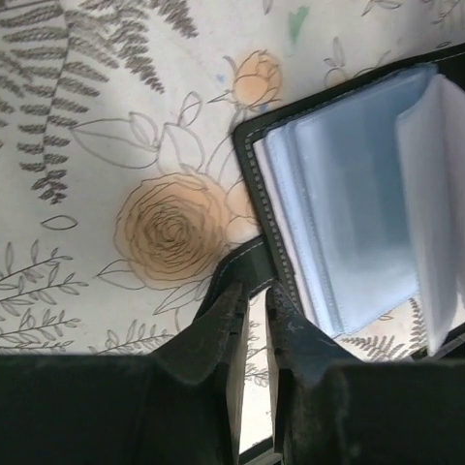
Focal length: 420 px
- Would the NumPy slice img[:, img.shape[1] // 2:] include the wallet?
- yes
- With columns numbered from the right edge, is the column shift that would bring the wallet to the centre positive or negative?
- positive
